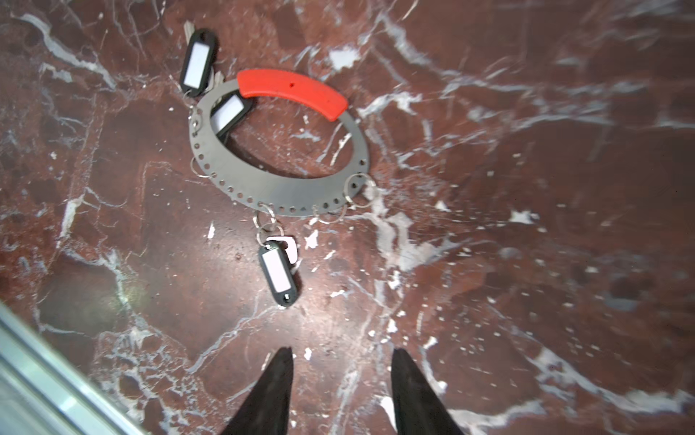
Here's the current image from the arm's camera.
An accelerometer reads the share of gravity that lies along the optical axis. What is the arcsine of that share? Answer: 82 deg
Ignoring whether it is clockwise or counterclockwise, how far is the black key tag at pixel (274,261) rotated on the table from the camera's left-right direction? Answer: 68 deg
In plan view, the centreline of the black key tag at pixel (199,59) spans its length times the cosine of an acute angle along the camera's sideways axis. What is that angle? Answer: 70 deg
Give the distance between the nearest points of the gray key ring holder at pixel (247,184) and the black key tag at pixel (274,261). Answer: 2.0 cm
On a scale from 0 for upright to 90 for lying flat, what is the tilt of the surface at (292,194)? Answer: 85 deg
